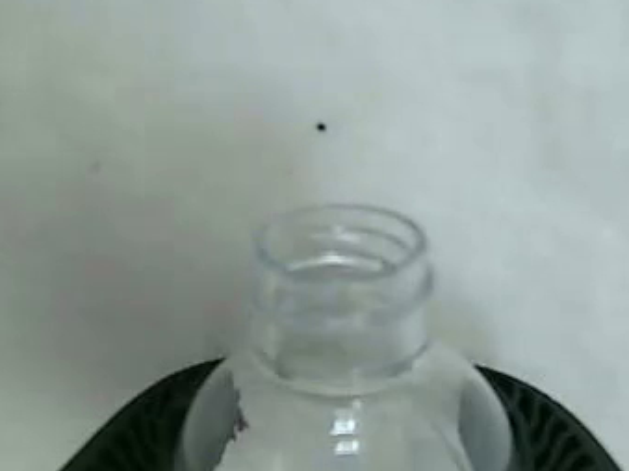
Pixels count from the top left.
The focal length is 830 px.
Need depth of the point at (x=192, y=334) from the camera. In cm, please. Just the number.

12.5

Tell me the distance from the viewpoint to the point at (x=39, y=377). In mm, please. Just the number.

131

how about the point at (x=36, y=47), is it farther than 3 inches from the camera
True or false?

True.

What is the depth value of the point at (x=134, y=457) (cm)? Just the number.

10.8

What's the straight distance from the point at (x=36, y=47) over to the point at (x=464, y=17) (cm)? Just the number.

5.4

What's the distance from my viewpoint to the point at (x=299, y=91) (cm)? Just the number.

11.1

